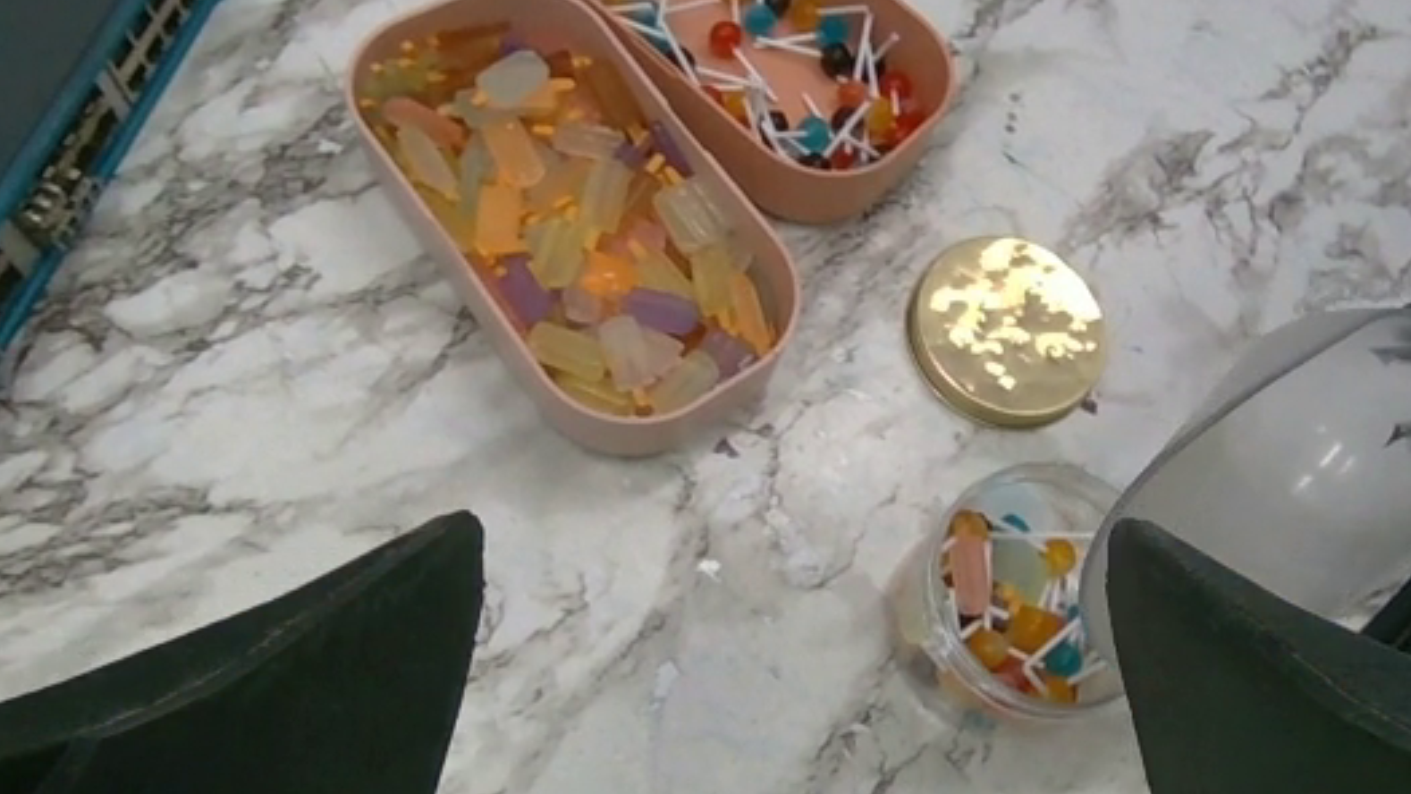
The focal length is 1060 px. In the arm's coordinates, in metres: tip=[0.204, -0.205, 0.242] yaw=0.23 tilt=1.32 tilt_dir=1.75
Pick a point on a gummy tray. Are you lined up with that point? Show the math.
Gummy tray: at (548, 20)
Spot straight below the gripper: (680, 749)
Error right in the picture ~ -0.072 m
Error up in the picture ~ 0.268 m
Picture right, in the arm's axes = (cos(yaw), sin(yaw)) = (cos(0.23), sin(0.23)) = (0.974, 0.228)
Picture up, in the arm's axes = (-sin(yaw), cos(yaw)) = (-0.228, 0.974)
Move = error right * picture right + error up * picture up = -0.072 * (0.974, 0.228) + 0.268 * (-0.228, 0.974) = (-0.131, 0.245) m
Goal = tip + move = (0.204, -0.205) + (-0.131, 0.245) = (0.073, 0.040) m
Length of the move = sqrt((-0.131)**2 + 0.245**2) = 0.278 m
Lined up (within 0.02 m)? 0.278 >= 0.02, so no
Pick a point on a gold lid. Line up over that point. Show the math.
Gold lid: at (1007, 331)
Spot straight below the gripper: (680, 749)
Error right in the picture ~ 0.121 m
Error up in the picture ~ 0.165 m
Picture right, in the arm's axes = (cos(yaw), sin(yaw)) = (cos(0.23), sin(0.23)) = (0.974, 0.228)
Picture up, in the arm's axes = (-sin(yaw), cos(yaw)) = (-0.228, 0.974)
Move = error right * picture right + error up * picture up = 0.121 * (0.974, 0.228) + 0.165 * (-0.228, 0.974) = (0.080, 0.188) m
Goal = tip + move = (0.204, -0.205) + (0.080, 0.188) = (0.284, -0.017) m
Length of the move = sqrt(0.080**2 + 0.188**2) = 0.204 m
Lined up to begin with (within 0.02 m)? 0.204 >= 0.02, so no
